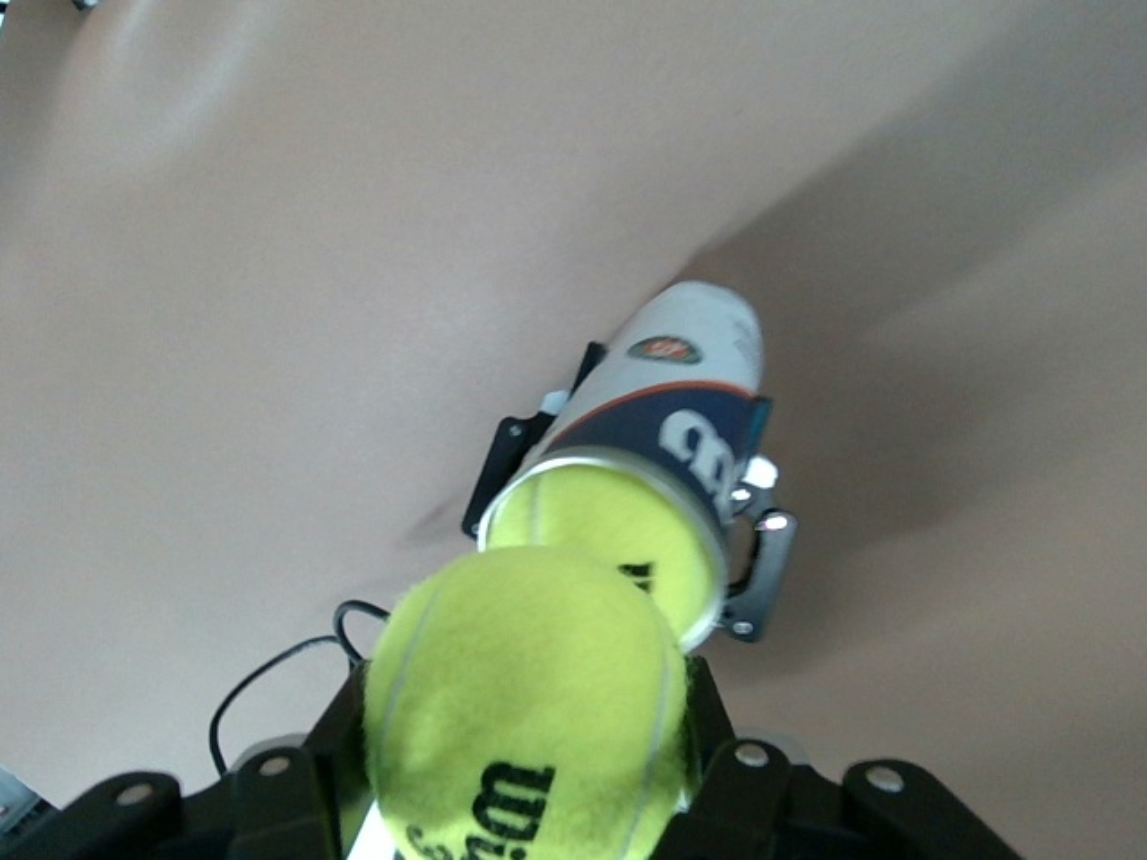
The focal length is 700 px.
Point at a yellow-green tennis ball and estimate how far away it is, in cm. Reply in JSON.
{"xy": [524, 724], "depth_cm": 11.4}
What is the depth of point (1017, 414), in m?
0.353
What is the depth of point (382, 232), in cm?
39.8
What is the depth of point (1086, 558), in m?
0.379
